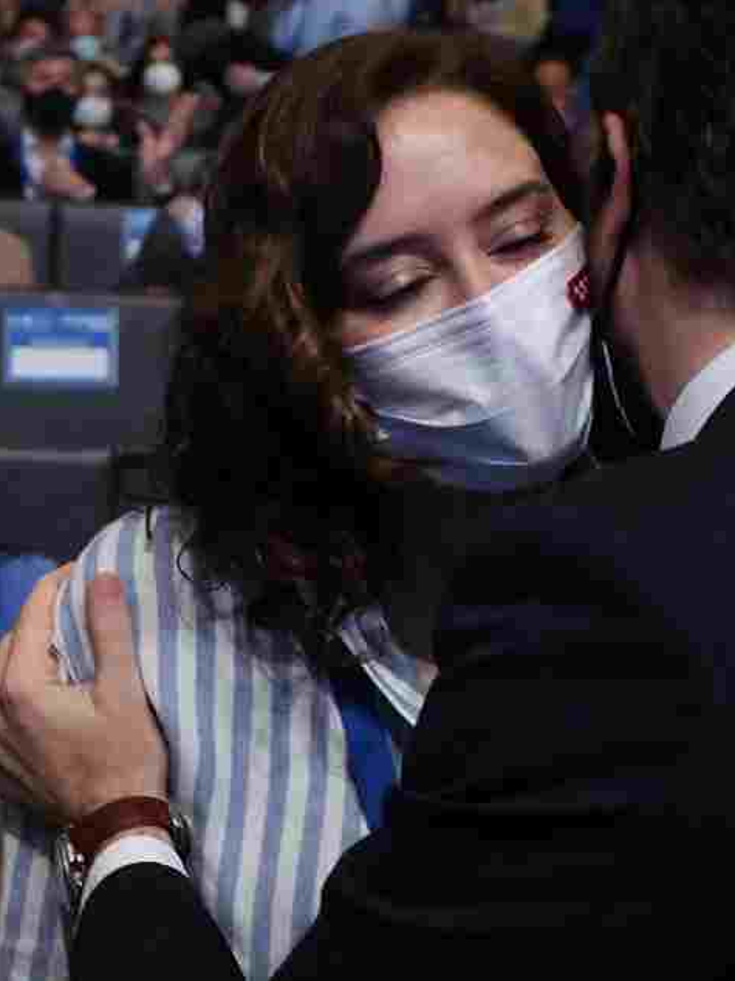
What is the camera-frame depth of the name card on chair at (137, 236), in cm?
744.5
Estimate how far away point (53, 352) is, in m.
5.641
